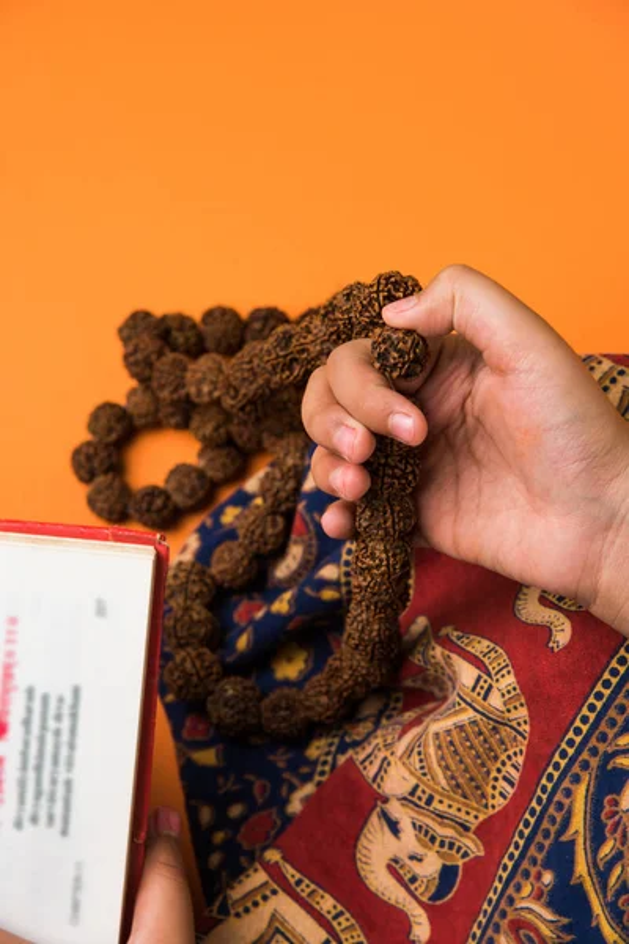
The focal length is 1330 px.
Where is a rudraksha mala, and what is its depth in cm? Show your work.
Position in the image: (261, 527)
Edges: (233, 310), (293, 738)
Span in pixels = sqrt((293 - 233)**2 + (738 - 310)**2) = 432 px
Actual span ~ 15.5 cm
Distance from the camera = focal length * actual span / span in pixels = 1330 * 15.5 / 432 = 47.7 cm
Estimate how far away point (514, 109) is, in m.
0.58
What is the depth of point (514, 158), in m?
0.57
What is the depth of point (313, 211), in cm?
58.8
